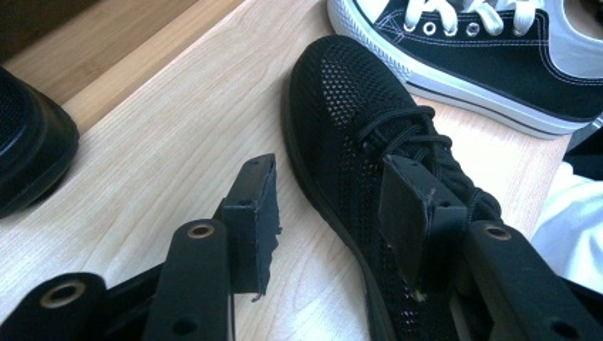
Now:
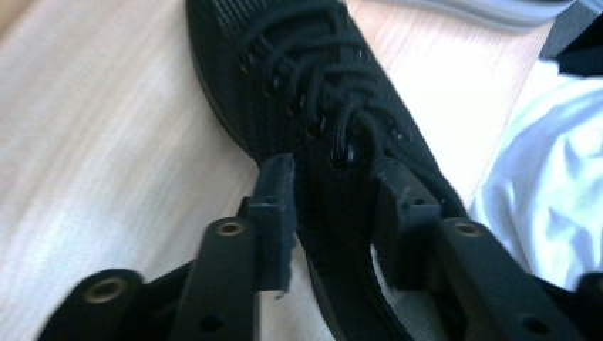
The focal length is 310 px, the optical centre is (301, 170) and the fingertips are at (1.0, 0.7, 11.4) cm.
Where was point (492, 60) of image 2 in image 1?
[525, 158]
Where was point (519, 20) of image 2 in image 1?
[546, 129]
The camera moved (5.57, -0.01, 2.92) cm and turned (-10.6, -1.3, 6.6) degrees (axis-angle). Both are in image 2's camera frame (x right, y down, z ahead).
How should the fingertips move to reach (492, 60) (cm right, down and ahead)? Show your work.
Same point in image 1: (525, 158)
Lens distortion: small
Corrected for the turn = (525, 158) rotated by (10.6, 1.3, -6.6) degrees = (537, 71)
Shift in x = 537 − 492 = 45 px
Pixels from centre = 537 − 301 = 236 px
Depth = (focal length × move right − pixels from centre × move ahead) ÷ shift = (310 × 5.57 − 236 × 2.92) ÷ 45 = (1726.7 − 689.12) ÷ 45 = 1037.58 ÷ 45 = 23.1 cm
Right of the camera ≈ 14.4 cm
Down from the camera ≈ -8.3 cm
From the fingertips = (right, down, depth) − fingertips = (14.4, -8.3, 23.1) − (1.0, 0.7, 11.4) = (13.4, -9.0, 11.7) cm
Between the fingers? no
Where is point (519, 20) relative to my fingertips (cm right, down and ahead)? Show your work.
Same point in image 1: (546, 129)
Lens distortion: small
Corrected for the turn = (546, 129) rotated by (10.6, 1.3, -6.6) degrees = (561, 36)
Shift in x = 561 − 519 = 42 px
Pixels from centre = 561 − 301 = 260 px
Depth = (focal length × move right − pixels from centre × move ahead) ÷ shift = (310 × 5.57 − 260 × 2.92) ÷ 42 = (1726.7 − 759.2) ÷ 42 = 967.5 ÷ 42 = 23.0 cm
Right of the camera ≈ 16.4 cm
Down from the camera ≈ -11.4 cm
From the fingertips = (right, down, depth) − fingertips = (16.4, -11.4, 23.0) − (1.0, 0.7, 11.4) = (15.4, -12.1, 11.6) cm
Between the fingers? no
